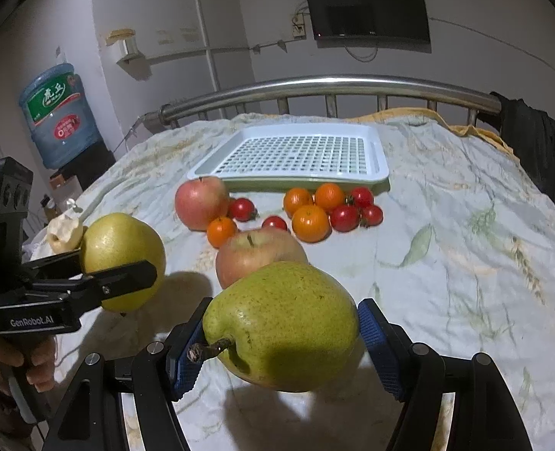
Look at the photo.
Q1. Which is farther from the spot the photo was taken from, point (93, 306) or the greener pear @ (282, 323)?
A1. Point (93, 306).

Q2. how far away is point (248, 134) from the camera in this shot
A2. About 21 in.

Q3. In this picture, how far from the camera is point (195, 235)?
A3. About 12 in.

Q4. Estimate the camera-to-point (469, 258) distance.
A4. About 8 in.

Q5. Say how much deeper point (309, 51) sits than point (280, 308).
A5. About 48 in.

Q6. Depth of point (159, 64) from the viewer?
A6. About 29 in.

